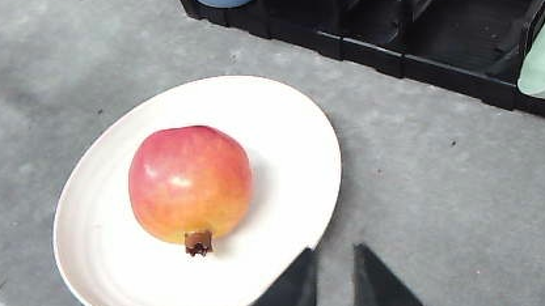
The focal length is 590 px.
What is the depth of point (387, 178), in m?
0.412
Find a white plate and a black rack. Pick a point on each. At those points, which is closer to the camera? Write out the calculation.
White plate: at (136, 280), depth: about 38.6 cm
Black rack: at (434, 22), depth: about 49.3 cm
Comparison: 38.6 < 49.3
Answer: white plate
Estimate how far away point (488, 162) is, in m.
0.404
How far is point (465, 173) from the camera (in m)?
0.402
